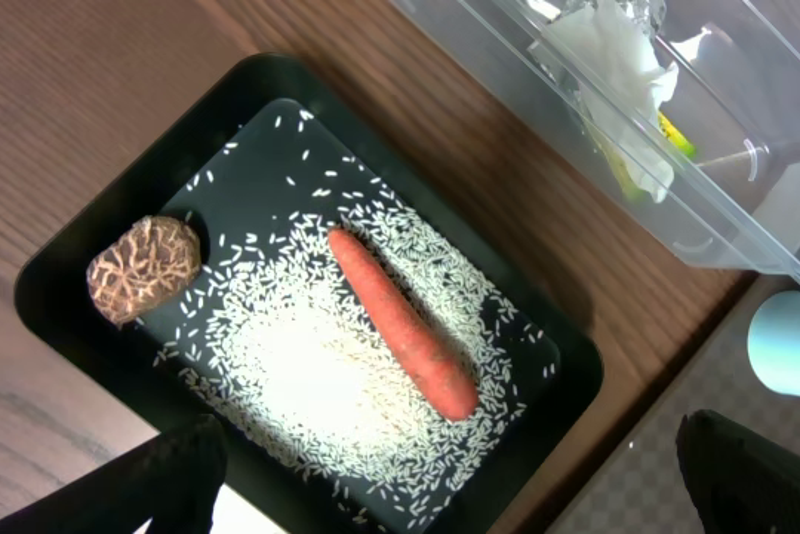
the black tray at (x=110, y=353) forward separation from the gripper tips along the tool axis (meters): 0.146
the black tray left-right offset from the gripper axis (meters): left 0.190
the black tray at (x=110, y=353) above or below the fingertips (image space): above
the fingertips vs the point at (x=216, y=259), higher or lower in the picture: lower
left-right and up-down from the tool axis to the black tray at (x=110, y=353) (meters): left 0.190, then down 0.087
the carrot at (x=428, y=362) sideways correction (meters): left 0.013
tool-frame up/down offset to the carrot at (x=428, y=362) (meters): down 0.098
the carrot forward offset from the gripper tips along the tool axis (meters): 0.154
